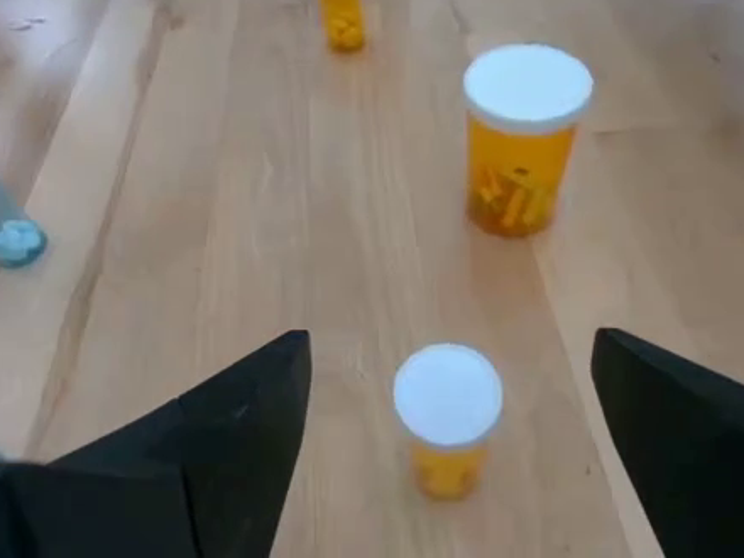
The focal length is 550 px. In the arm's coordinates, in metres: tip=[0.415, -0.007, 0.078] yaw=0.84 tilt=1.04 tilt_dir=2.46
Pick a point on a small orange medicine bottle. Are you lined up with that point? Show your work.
Small orange medicine bottle: at (447, 391)
Going straight down, the gripper lands at: (451, 401)
Gap right in the picture ≈ -0.001 m
Gap up in the picture ≈ 0.002 m
Picture right, in the arm's axes = (cos(yaw), sin(yaw)) = (cos(0.84), sin(0.84)) = (0.667, 0.745)
Picture up, in the arm's axes = (-sin(yaw), cos(yaw)) = (-0.745, 0.667)
Move = gap right × picture right + gap up × picture up = -0.001 × (0.667, 0.745) + 0.002 × (-0.745, 0.667) = (-0.002, 0.001) m
Goal = tip + move = (0.415, -0.007) + (-0.002, 0.001) = (0.413, -0.006) m
Length of the move = √((-0.002)² + 0.001²) = 0.002 m
Lined up (within 0.02 m)? 0.002 < 0.02, so yes
